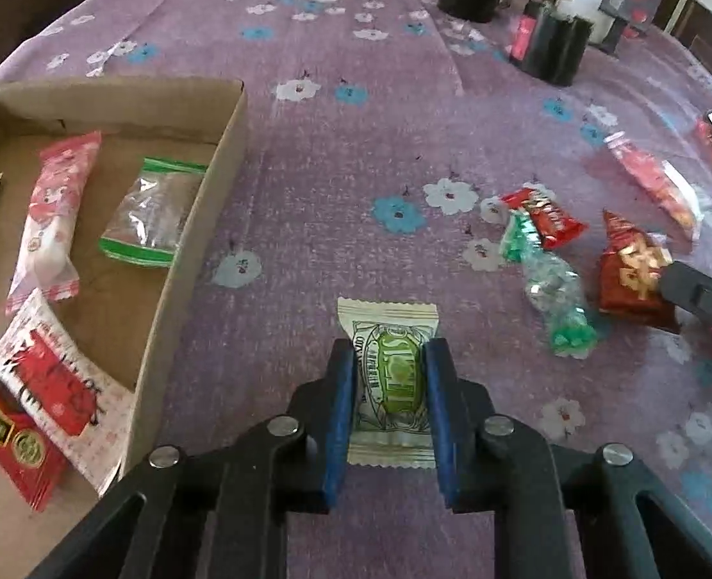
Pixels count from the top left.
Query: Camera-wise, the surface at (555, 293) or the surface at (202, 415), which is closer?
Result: the surface at (202, 415)
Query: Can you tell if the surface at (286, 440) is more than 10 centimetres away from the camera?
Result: no
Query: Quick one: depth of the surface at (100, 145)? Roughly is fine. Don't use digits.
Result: seventeen centimetres
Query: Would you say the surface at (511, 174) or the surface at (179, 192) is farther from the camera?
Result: the surface at (511, 174)
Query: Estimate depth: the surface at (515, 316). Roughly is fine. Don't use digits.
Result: sixteen centimetres
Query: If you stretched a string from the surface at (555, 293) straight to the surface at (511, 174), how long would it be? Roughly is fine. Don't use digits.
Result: eight centimetres
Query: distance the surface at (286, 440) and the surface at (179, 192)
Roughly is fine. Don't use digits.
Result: eleven centimetres
